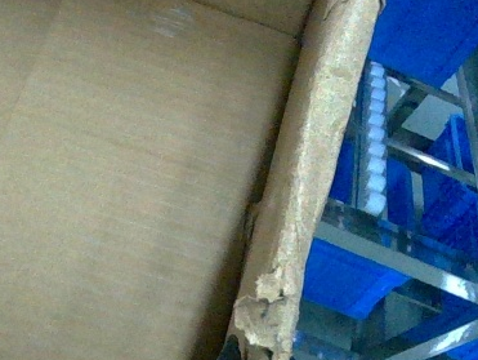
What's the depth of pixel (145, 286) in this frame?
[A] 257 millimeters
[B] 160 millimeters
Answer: [A] 257 millimeters
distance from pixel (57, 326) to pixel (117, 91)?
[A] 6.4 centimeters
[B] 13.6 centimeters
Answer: [B] 13.6 centimeters
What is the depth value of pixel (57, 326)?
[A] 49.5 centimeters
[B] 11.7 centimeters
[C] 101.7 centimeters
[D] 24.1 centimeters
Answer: [D] 24.1 centimeters
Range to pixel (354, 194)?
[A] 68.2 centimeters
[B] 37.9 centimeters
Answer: [A] 68.2 centimeters
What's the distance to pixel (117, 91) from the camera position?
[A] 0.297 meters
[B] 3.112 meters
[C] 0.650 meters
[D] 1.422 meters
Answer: [A] 0.297 meters
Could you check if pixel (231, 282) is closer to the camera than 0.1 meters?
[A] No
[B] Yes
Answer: [A] No
